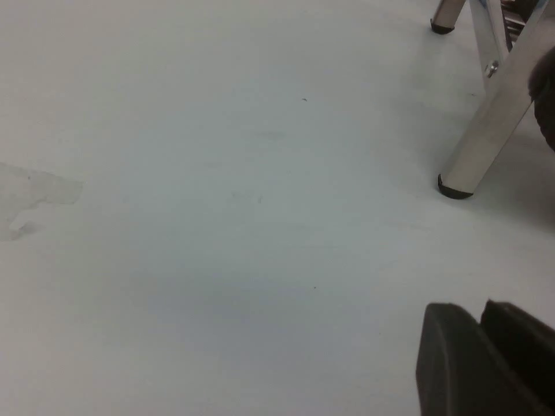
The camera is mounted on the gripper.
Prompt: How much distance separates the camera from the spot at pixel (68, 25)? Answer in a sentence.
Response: The camera sees the spot at pixel (68, 25) at a depth of 38.7 cm.

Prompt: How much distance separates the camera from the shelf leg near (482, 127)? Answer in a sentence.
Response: The camera sees the shelf leg near (482, 127) at a depth of 29.9 cm.

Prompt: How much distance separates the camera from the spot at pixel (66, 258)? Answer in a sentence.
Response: The camera sees the spot at pixel (66, 258) at a depth of 24.3 cm.

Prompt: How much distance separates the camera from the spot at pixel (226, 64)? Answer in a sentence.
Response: The camera sees the spot at pixel (226, 64) at a depth of 39.6 cm.

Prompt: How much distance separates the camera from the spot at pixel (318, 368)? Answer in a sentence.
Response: The camera sees the spot at pixel (318, 368) at a depth of 23.0 cm.

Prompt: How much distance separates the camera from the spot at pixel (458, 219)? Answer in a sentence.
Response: The camera sees the spot at pixel (458, 219) at a depth of 32.1 cm.

